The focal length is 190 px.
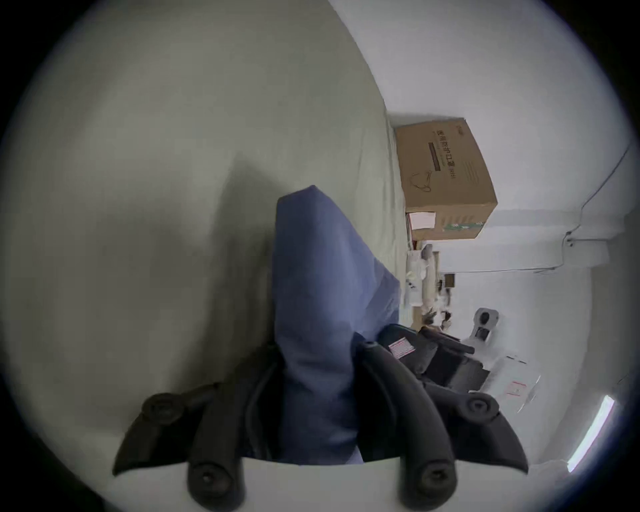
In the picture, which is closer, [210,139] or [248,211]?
[210,139]

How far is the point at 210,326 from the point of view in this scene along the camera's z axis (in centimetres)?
6.5

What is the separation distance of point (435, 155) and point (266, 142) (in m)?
1.086

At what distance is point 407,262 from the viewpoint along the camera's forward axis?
0.774 m

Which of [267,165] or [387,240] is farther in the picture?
[387,240]

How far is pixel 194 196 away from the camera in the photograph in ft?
0.195

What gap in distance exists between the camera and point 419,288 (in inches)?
34.09

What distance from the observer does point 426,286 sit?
3.990ft

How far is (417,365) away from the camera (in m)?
0.141

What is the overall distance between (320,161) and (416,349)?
7.31 inches

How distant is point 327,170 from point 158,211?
0.136m

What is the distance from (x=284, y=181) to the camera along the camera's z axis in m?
0.106

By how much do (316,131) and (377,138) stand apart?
0.318 metres

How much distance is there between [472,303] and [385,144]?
8.364 ft

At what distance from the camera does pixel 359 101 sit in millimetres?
282

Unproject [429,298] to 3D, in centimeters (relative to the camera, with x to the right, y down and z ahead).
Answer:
(80.5, 30.6, 122.7)

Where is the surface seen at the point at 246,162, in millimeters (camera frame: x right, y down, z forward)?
(-36, -46, 81)

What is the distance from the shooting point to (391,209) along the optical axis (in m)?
0.434

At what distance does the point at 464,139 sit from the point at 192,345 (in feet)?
4.250

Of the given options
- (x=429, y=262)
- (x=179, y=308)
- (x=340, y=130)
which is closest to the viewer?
(x=179, y=308)

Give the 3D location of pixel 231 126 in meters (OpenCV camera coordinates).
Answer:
(-0.042, -0.063, 0.070)

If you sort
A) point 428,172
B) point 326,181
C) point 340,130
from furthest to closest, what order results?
1. point 428,172
2. point 340,130
3. point 326,181

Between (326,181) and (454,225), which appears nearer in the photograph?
(326,181)
